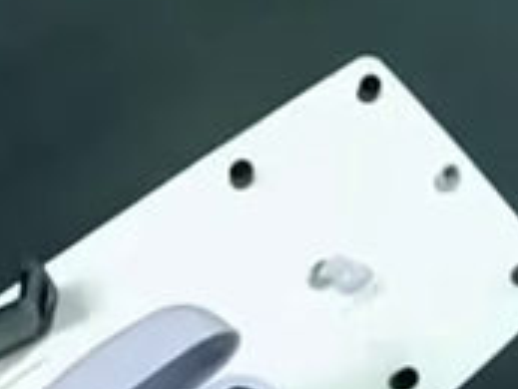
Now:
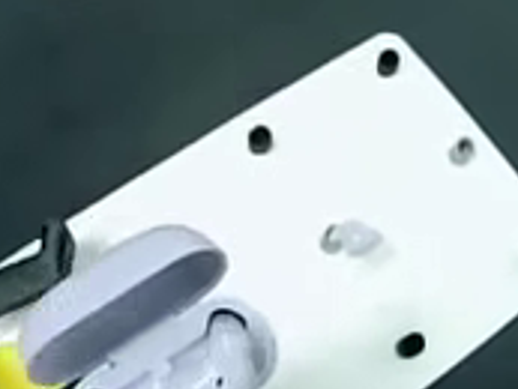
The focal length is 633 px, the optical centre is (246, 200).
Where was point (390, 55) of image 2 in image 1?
[371, 80]
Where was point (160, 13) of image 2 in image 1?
[131, 41]
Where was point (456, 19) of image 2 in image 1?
[431, 39]
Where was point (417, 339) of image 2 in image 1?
[410, 374]
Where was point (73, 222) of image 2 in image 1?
[53, 266]
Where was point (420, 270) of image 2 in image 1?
[410, 304]
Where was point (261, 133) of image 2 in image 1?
[243, 166]
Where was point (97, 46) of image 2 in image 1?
[67, 77]
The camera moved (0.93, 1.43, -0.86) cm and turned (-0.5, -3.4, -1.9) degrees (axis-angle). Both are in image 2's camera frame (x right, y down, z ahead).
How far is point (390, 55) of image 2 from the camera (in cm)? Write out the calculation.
Same point in image 1: (371, 80)
Lens distortion: too large to triangulate
Depth by eye ≈ 31.6 cm
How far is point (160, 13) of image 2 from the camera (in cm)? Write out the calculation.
Same point in image 1: (131, 41)
Lens distortion: too large to triangulate
Depth by eye ≈ 35.1 cm
